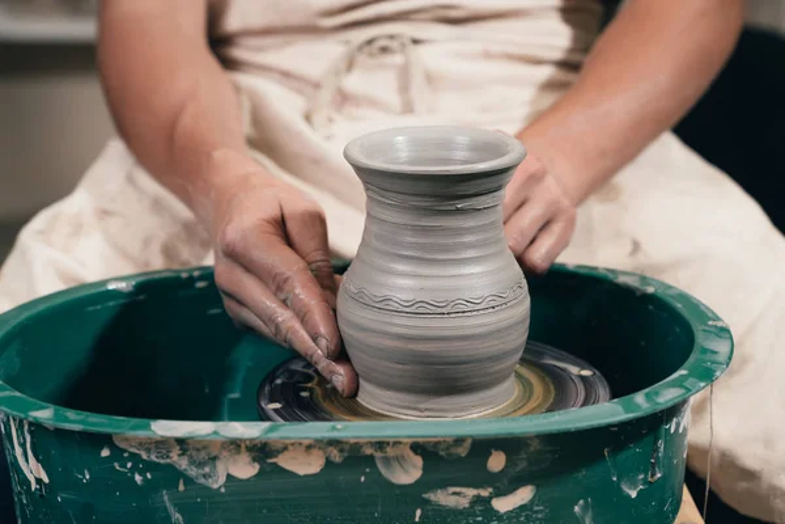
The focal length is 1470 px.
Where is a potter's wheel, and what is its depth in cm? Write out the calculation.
Pixel: (530, 397)
Edge pixels: (258, 400), (606, 381)
Size in the image = √((606 − 258)² + (400 − 381)²) = 349 px
Actual size ≈ 26.1 cm
Distance = focal length × actual size / size in the image = 1470 × 26.1 / 349 = 109.9 cm
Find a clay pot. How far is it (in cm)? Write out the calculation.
Pixel: (435, 273)
Edge pixels: (435, 129), (435, 417)
Size in the image = 417 − 129 = 288 px
Actual size ≈ 19.8 cm
Distance = focal length × actual size / size in the image = 1470 × 19.8 / 288 = 101.1 cm
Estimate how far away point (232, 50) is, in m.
1.453
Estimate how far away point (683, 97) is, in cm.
135.1
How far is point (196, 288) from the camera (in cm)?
121.7
